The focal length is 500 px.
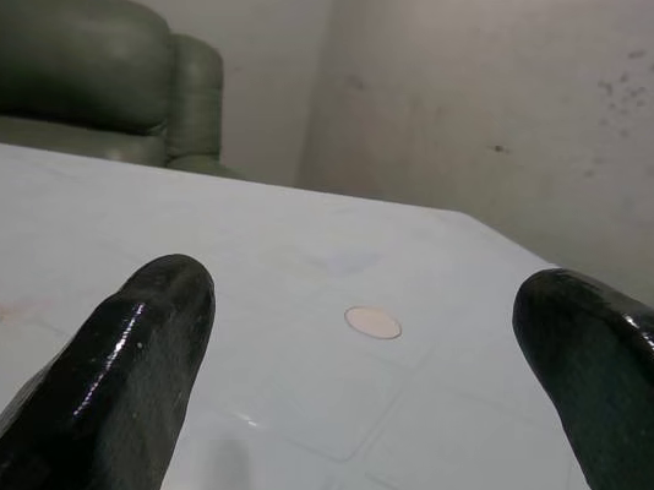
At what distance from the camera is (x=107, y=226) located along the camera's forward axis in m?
0.477

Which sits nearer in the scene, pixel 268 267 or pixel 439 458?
pixel 439 458

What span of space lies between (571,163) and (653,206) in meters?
0.142

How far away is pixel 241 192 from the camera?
2.522 feet

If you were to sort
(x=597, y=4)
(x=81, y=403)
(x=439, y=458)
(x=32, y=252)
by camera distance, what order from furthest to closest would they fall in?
(x=597, y=4) → (x=32, y=252) → (x=439, y=458) → (x=81, y=403)

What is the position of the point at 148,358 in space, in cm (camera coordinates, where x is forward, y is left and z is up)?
(6.9, 2.4, -1.6)

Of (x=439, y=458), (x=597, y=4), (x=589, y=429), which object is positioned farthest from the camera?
(x=597, y=4)

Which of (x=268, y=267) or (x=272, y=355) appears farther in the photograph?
(x=268, y=267)

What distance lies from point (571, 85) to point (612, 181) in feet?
0.601

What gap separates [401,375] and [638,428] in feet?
0.989

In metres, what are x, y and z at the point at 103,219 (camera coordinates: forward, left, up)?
(0.488, 0.219, 0.025)

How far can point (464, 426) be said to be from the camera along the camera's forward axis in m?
0.321

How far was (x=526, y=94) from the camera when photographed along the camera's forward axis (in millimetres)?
908

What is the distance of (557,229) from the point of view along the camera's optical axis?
84.9 cm

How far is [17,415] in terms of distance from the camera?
5.8 cm

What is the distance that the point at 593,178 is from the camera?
0.809 metres

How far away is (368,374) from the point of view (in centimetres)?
35.1

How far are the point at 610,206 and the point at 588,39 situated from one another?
28.3cm

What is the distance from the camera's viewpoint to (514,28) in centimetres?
93.1

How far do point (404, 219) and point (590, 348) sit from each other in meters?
0.704

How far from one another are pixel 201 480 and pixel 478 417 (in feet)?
0.624

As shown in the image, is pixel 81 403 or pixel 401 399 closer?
pixel 81 403

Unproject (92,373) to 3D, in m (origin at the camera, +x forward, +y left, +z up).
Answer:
(0.062, 0.029, -0.016)
